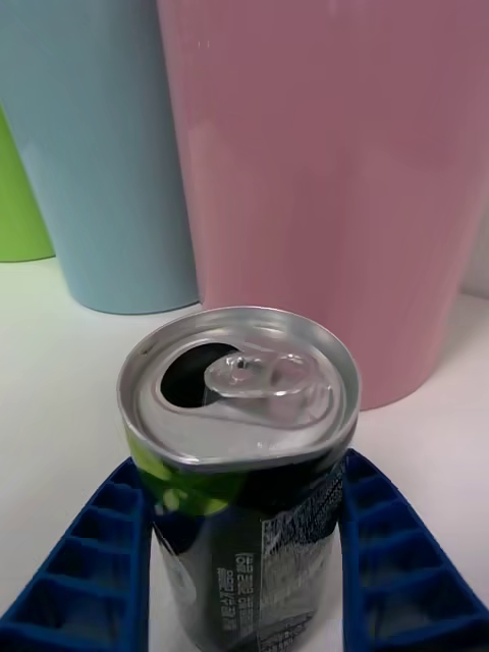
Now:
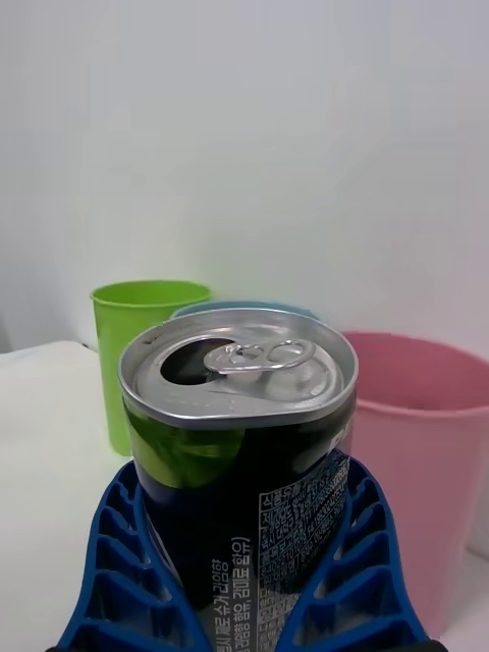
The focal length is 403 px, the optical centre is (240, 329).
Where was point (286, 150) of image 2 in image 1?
out of view
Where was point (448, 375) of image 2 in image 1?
out of view
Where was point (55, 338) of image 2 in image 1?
out of view
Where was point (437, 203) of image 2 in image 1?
out of view
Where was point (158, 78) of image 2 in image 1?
out of view
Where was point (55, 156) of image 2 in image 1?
out of view
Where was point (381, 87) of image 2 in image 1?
out of view
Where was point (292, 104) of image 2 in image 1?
out of view
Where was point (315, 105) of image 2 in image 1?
out of view
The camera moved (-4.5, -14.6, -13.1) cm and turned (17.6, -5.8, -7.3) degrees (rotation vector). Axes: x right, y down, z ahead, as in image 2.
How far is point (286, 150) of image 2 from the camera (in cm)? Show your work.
Same point in image 1: out of view, so can't triangulate
Depth by eye: about 46.4 cm
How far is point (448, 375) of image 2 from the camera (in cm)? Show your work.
Same point in image 1: out of view, so can't triangulate
Depth by eye: about 35.1 cm
